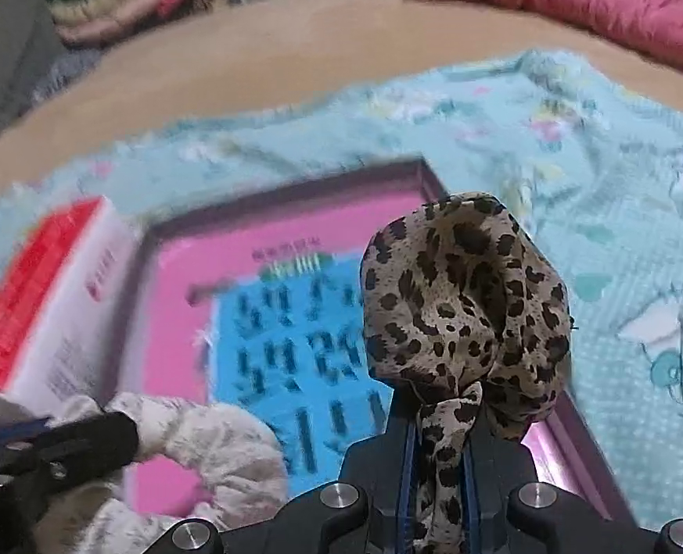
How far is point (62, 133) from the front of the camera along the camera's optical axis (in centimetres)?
78.9

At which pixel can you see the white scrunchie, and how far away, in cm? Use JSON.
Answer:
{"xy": [199, 436], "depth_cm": 16.1}

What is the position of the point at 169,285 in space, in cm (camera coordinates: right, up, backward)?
(-12.7, -0.6, -33.9)

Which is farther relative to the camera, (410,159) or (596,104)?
(596,104)

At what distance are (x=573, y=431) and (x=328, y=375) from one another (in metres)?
0.128

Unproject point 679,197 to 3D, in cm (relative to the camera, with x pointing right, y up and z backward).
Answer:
(24.9, 6.1, -29.3)

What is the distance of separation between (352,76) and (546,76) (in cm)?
26.7

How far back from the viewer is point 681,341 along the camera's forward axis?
0.683 ft

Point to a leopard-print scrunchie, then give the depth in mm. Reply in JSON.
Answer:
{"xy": [462, 287], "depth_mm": 117}

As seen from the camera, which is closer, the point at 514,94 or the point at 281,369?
the point at 281,369

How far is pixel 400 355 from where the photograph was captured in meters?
0.105

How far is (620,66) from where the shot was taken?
1.757ft

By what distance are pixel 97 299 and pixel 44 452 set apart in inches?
7.19

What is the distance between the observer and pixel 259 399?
251mm

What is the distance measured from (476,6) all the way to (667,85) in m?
0.561

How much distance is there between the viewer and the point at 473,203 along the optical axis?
11.4cm

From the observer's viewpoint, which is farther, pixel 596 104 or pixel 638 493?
pixel 596 104

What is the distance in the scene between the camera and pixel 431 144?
17.29 inches

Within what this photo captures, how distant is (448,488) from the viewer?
0.312 feet
